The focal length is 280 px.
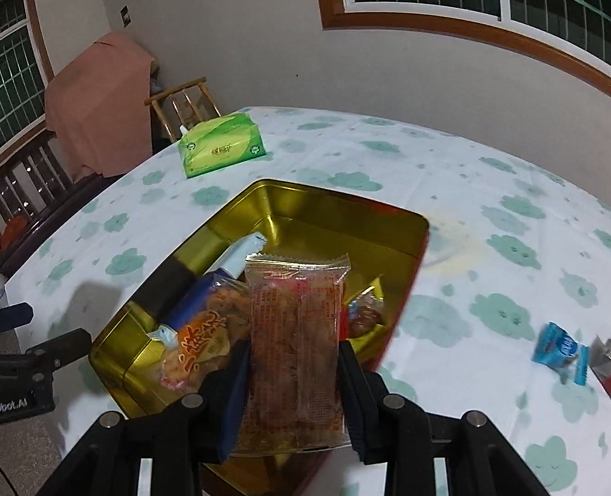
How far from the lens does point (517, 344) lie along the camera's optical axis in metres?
0.168

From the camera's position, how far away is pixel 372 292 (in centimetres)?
19.0

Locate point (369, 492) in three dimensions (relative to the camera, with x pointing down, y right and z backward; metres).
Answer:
(0.141, 0.040, -0.116)

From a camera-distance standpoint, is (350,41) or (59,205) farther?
(59,205)

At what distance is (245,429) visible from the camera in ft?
0.306

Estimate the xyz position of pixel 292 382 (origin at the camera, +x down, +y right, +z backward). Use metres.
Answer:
(0.052, -0.005, -0.100)

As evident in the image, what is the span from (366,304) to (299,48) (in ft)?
4.418

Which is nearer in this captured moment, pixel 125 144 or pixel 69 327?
pixel 69 327

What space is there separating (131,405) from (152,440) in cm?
12.9

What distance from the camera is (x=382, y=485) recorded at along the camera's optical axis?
0.118 metres

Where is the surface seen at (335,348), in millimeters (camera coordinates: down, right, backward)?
(40, 12, -107)

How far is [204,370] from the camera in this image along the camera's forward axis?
140 millimetres

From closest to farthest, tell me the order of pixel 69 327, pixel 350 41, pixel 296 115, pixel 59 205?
pixel 69 327
pixel 296 115
pixel 350 41
pixel 59 205

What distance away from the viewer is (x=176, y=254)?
21.4cm

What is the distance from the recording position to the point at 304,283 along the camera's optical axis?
12.6 cm

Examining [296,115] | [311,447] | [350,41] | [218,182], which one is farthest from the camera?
[350,41]

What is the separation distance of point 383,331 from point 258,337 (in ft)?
0.278

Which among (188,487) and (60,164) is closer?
(188,487)

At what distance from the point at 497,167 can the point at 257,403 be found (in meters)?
0.457

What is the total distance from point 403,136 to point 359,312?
0.384 m

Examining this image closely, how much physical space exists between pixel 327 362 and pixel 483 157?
44.4 centimetres

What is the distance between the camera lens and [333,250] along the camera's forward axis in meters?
0.262

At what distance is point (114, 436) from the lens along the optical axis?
4.8 cm
